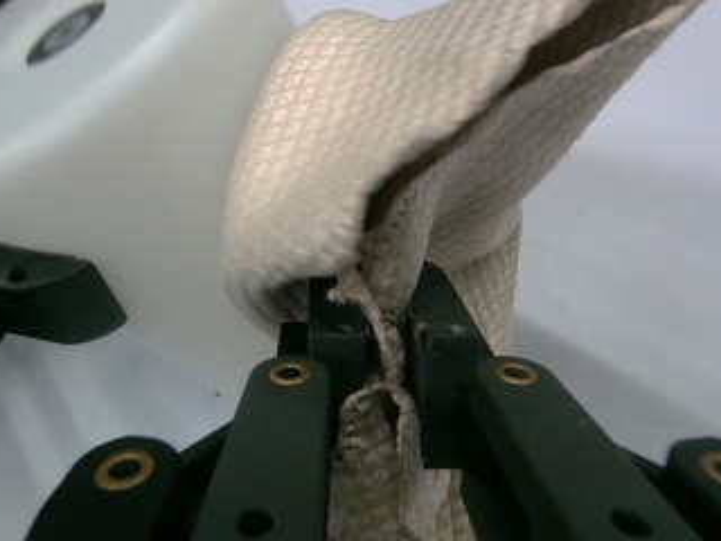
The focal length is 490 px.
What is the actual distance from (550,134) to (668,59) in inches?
6.04

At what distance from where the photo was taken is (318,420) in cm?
6.3

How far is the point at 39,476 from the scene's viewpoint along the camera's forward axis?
0.196 meters

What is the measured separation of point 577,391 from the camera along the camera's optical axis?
14.3 centimetres

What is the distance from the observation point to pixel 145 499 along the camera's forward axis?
5.1 centimetres

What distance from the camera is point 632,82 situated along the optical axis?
19.7 cm

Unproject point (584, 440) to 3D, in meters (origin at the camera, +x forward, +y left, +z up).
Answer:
(0.059, -0.026, -0.020)

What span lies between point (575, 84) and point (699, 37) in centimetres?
16.8

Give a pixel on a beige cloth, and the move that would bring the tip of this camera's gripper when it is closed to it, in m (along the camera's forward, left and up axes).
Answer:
(397, 147), offset (-0.036, -0.003, 0.026)

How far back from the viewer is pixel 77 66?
0.302ft

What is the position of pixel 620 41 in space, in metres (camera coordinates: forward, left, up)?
(0.073, -0.038, 0.033)

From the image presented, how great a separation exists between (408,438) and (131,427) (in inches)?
6.06

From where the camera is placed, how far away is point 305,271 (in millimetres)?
85

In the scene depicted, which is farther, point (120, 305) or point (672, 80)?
point (672, 80)

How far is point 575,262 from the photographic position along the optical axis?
6.47 inches

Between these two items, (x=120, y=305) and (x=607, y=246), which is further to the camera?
(x=607, y=246)

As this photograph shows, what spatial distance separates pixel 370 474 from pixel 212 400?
0.121 metres

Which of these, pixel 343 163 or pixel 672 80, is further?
pixel 672 80
